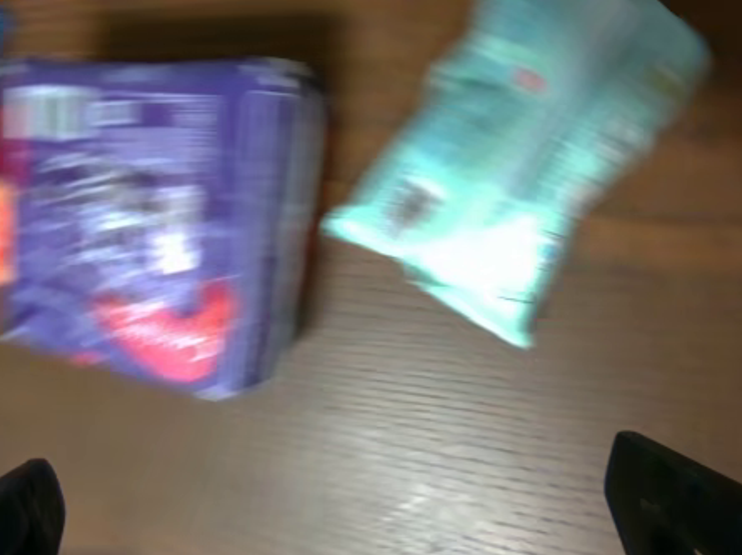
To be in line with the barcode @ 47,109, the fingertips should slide 11.3 centimetres to the left.
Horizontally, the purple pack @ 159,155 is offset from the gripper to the left.
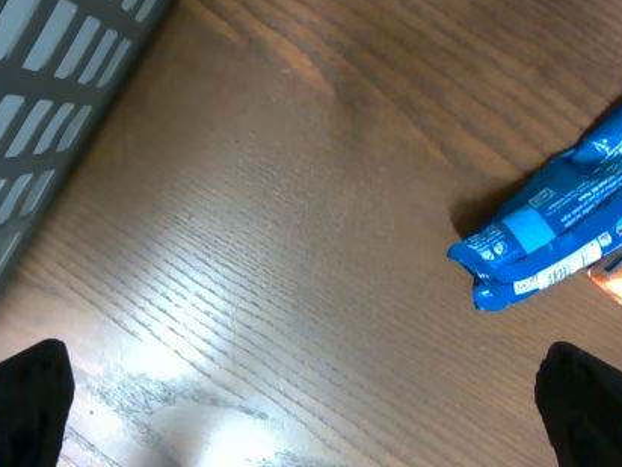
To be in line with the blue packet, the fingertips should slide 16.9 centimetres to the right.
